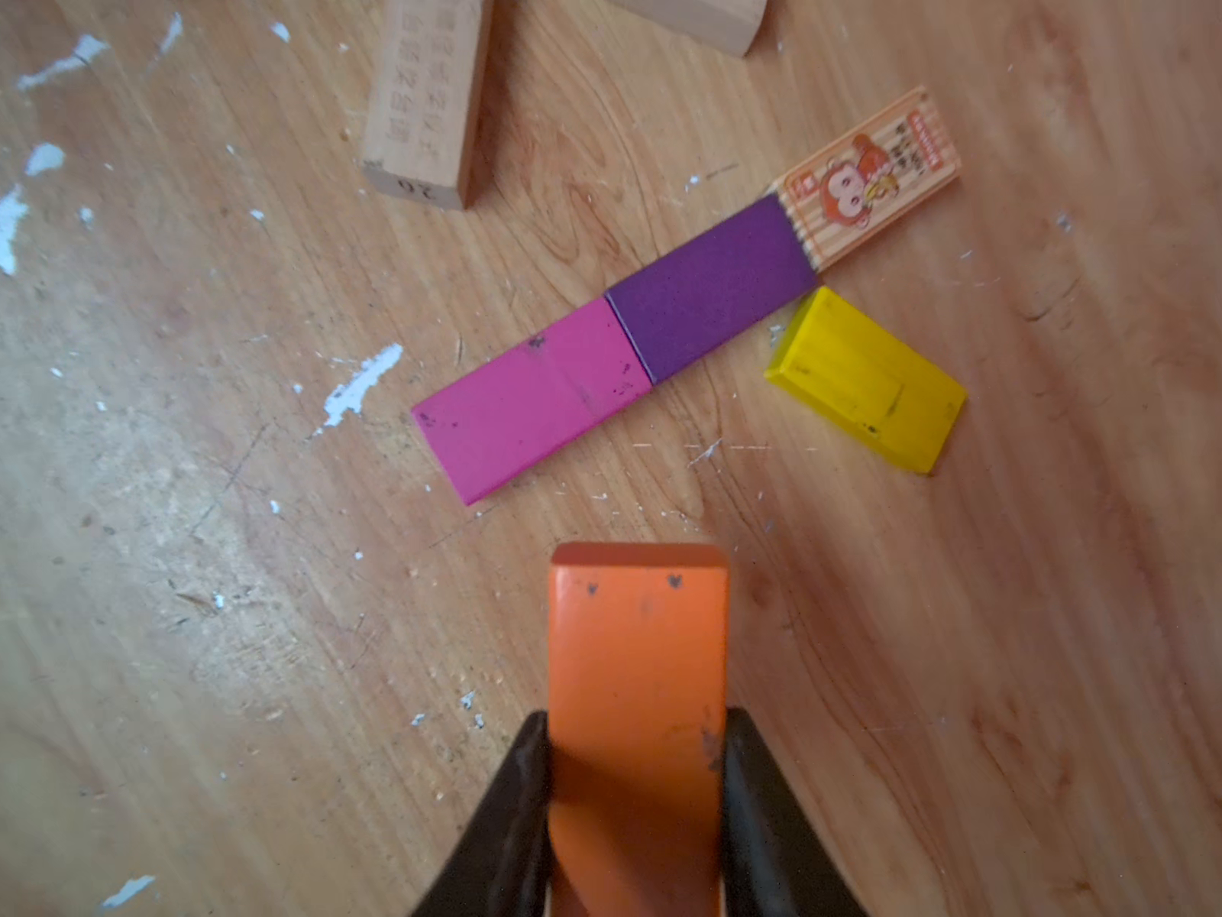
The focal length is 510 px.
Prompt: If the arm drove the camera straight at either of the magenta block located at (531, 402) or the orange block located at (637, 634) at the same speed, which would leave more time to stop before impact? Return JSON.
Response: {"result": "the magenta block"}

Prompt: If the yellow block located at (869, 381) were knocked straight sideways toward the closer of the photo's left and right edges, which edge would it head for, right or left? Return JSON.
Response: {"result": "right"}

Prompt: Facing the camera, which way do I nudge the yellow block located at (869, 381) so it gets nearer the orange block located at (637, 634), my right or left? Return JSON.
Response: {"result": "right"}

